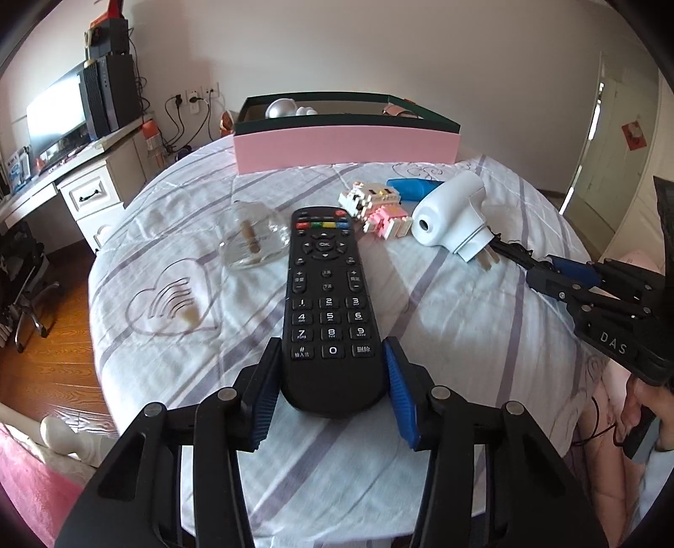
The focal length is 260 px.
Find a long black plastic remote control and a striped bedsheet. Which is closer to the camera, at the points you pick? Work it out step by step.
Long black plastic remote control: pixel (335, 375), depth ≈ 10.0 cm
Striped bedsheet: pixel (321, 482), depth ≈ 7.9 cm
Comparison: 7.9 < 10.0
Closer to the camera: striped bedsheet
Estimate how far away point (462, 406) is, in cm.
6.4
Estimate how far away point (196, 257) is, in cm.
16.4
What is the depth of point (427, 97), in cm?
119.7
